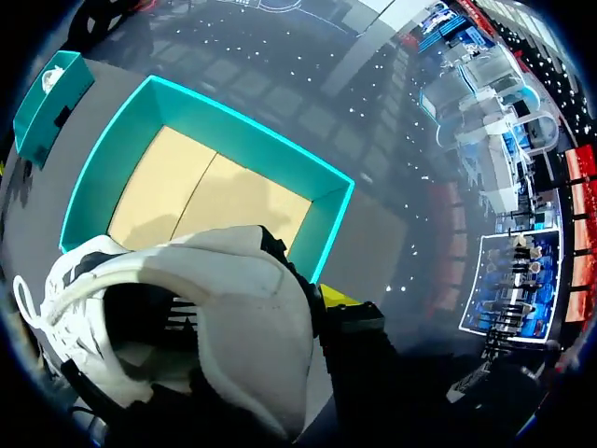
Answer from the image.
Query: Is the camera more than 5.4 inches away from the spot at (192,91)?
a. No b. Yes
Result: b
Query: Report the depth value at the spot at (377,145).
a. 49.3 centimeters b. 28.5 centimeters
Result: a
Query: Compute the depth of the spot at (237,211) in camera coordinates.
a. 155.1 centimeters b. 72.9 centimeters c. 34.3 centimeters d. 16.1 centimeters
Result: c
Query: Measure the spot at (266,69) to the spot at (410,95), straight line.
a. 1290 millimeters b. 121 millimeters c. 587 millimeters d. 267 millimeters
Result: c
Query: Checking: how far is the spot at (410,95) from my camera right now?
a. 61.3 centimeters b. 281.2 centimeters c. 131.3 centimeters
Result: a
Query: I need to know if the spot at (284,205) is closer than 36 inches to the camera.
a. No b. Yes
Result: b
